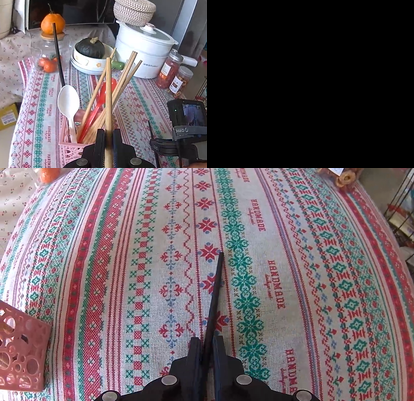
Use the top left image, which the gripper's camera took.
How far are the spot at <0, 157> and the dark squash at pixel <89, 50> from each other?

about 60.4 centimeters

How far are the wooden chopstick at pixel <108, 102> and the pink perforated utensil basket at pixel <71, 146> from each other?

about 11.4 centimeters

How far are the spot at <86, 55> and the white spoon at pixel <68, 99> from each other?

about 28.4 centimeters

